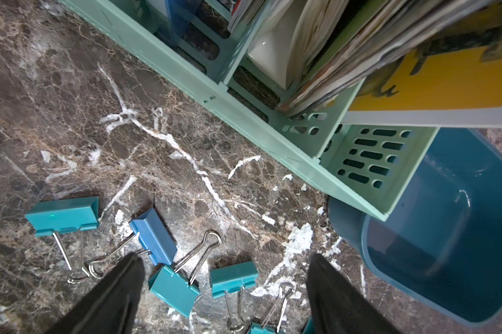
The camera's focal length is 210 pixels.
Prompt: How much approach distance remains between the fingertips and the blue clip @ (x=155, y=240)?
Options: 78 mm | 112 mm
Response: 78 mm

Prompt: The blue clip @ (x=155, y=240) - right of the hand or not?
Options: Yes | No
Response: No

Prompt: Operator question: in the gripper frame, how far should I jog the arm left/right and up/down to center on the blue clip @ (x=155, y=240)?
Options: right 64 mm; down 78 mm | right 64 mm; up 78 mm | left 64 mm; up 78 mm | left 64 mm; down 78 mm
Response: left 64 mm; down 78 mm

